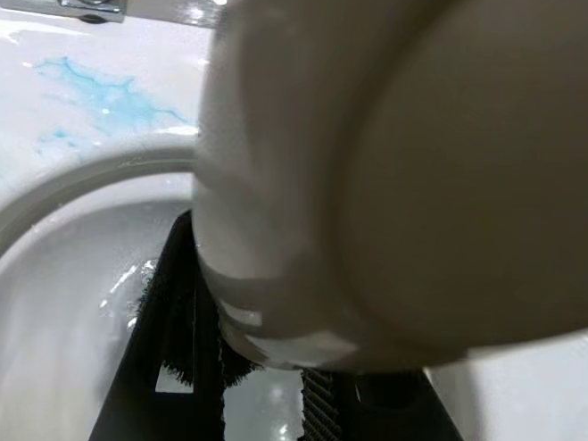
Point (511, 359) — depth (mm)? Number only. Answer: 280
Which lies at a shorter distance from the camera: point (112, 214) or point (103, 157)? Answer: point (103, 157)
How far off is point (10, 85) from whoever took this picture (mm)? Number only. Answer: 246
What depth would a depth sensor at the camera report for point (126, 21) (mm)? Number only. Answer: 256
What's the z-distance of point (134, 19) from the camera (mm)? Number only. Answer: 256
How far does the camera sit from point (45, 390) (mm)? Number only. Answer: 361
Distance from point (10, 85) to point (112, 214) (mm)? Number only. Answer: 102
